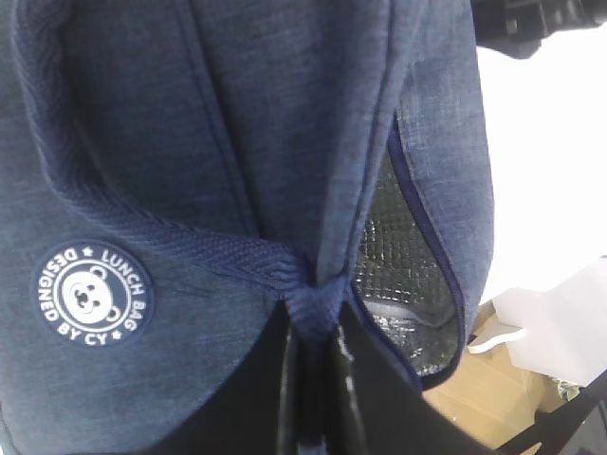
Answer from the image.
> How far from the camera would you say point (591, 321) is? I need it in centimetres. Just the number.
122.1
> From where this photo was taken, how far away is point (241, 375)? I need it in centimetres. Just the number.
8.5
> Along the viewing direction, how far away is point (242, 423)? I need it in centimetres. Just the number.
7.2
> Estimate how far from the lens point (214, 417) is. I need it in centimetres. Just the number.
7.4
